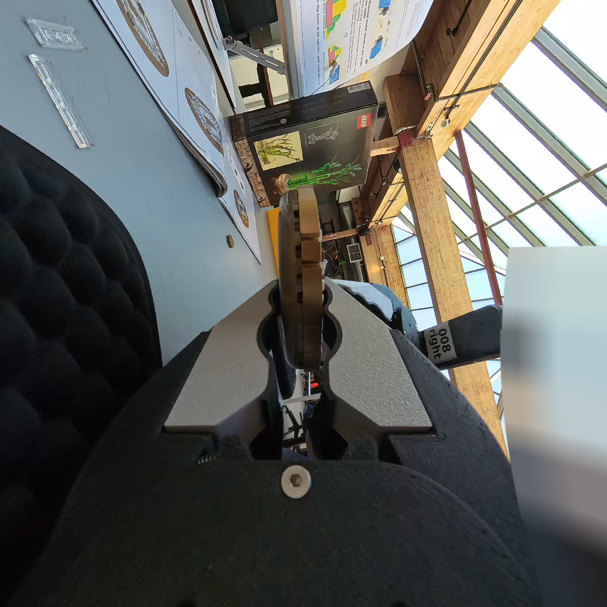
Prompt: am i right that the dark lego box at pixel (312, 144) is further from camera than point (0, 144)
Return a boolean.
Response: true

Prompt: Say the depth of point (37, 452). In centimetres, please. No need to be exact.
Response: 6 centimetres

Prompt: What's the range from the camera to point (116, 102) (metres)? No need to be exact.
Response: 0.15 metres

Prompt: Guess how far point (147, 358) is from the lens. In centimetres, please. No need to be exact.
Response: 11 centimetres

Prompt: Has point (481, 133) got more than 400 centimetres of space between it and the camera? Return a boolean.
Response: true

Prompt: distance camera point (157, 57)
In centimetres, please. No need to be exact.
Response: 21 centimetres

